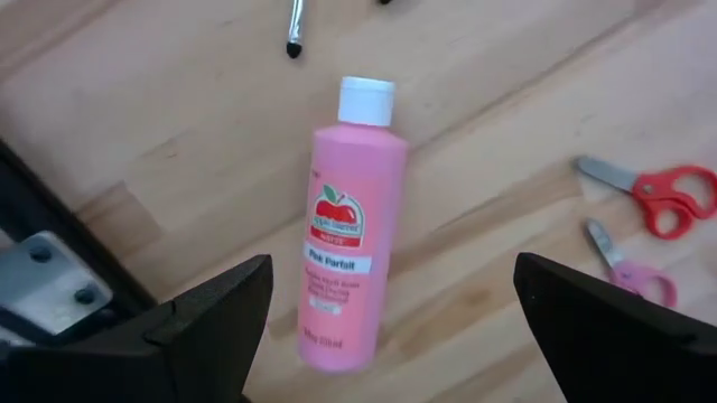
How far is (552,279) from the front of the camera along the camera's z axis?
8.8 cm

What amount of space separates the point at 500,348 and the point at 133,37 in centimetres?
32.3

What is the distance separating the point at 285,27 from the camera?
0.636 feet

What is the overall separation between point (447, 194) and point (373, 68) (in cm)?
9.3

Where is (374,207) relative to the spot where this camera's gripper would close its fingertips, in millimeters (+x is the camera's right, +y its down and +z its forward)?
(-3, -18, 75)

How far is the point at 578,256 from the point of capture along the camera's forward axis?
10.76 inches

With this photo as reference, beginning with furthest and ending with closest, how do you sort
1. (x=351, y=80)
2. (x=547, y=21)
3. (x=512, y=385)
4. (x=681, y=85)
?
(x=512, y=385) → (x=681, y=85) → (x=547, y=21) → (x=351, y=80)

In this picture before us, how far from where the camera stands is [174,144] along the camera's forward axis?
0.204 meters

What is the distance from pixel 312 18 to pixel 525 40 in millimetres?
128

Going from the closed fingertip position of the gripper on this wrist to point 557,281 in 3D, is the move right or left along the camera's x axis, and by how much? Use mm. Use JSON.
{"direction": "right", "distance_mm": 37}

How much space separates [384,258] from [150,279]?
14.9cm

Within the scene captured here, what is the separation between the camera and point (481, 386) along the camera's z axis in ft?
0.984

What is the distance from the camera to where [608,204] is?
263mm

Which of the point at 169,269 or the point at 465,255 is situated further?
the point at 465,255

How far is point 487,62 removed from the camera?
21.8 centimetres

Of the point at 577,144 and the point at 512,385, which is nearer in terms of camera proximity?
the point at 577,144

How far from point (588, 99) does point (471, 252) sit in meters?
0.127

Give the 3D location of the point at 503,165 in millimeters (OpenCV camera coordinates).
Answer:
(94, -27, 241)

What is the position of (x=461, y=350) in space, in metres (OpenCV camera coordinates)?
(0.078, 0.115, 0.284)

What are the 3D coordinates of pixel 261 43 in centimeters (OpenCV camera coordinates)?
(-5.4, -8.7, 19.5)

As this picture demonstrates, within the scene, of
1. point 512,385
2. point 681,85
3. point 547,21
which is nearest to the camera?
point 547,21

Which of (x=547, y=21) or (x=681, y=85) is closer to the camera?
(x=547, y=21)

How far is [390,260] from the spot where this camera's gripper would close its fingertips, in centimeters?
14.1

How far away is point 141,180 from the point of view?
20.7 centimetres

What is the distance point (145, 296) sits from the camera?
0.221 m

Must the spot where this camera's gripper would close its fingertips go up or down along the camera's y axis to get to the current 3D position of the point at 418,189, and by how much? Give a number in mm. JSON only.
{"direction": "up", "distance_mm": 29}

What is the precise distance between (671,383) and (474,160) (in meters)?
0.188
